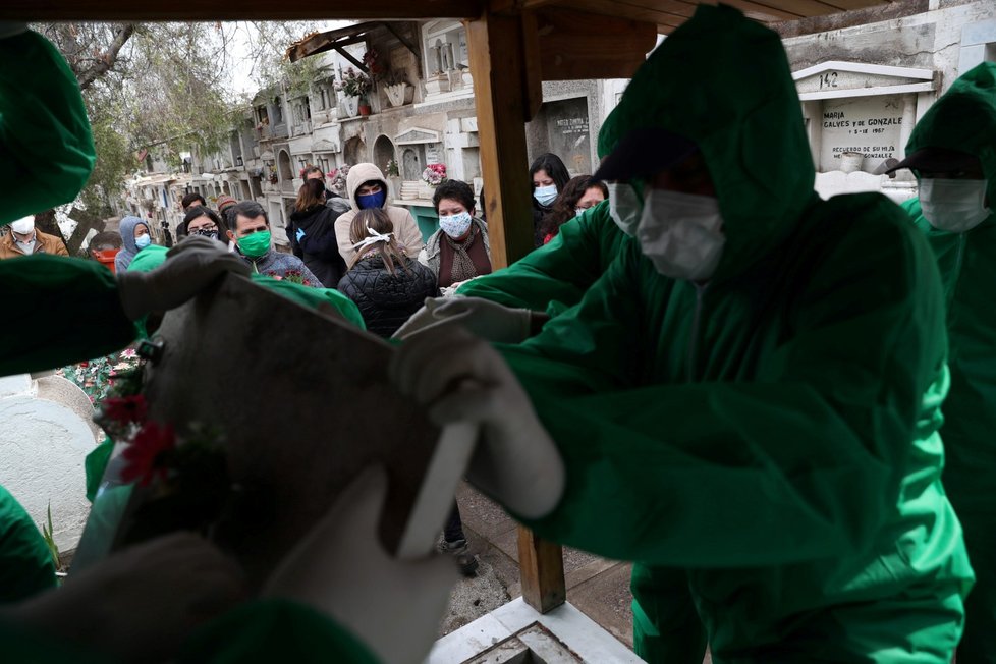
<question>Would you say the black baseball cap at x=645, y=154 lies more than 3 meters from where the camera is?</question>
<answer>No</answer>
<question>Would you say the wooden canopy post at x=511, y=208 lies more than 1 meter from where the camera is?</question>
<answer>Yes</answer>
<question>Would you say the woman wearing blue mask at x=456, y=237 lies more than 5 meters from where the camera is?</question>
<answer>No</answer>
